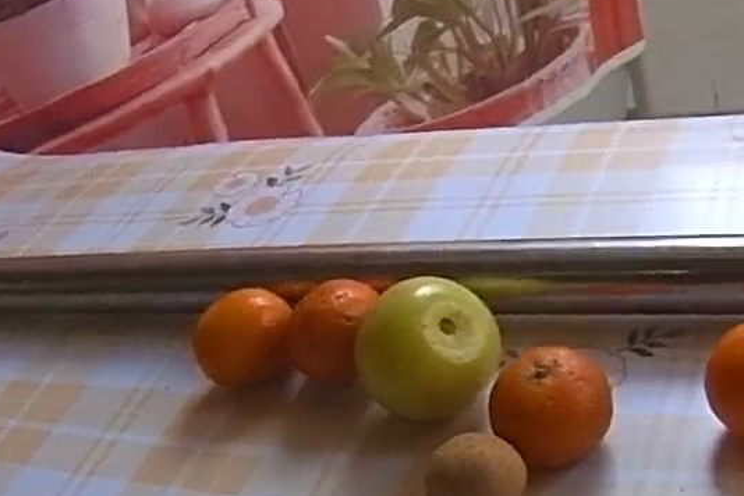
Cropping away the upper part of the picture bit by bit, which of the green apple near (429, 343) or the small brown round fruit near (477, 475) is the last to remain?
the small brown round fruit

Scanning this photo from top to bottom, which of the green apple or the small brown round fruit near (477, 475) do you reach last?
the small brown round fruit

